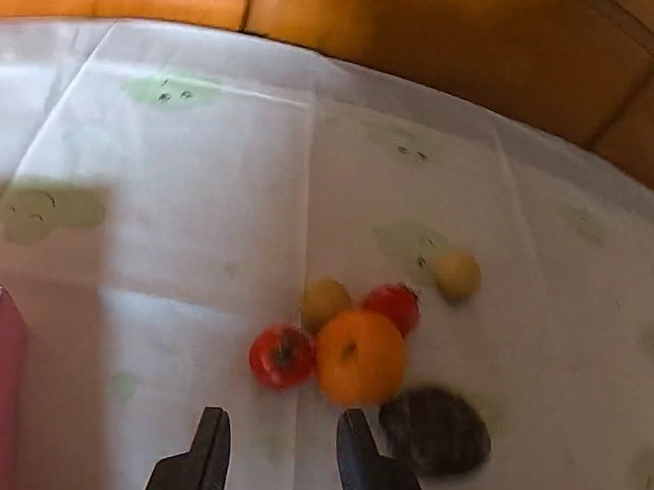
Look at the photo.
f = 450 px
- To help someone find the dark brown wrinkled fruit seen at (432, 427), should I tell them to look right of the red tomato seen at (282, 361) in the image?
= yes
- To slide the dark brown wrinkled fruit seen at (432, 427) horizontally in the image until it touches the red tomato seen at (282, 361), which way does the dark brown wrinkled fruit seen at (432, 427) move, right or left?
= left
